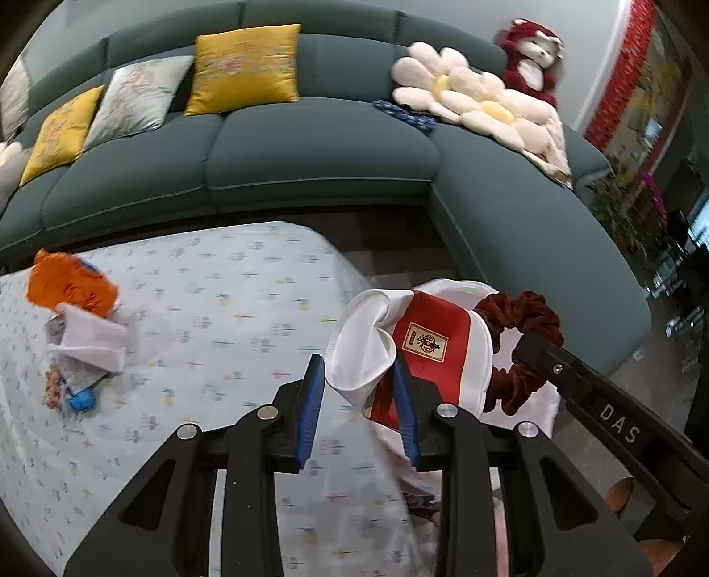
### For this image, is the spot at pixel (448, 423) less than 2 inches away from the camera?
No

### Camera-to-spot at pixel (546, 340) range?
Close to 5.1 inches.

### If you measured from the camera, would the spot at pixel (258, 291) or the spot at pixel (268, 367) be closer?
The spot at pixel (268, 367), it seems.

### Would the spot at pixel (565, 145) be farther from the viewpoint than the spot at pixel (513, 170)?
Yes

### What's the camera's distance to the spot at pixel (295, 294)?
The depth is 12.9 inches.

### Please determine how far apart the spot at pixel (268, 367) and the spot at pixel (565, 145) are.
Roughly 56.7 inches.

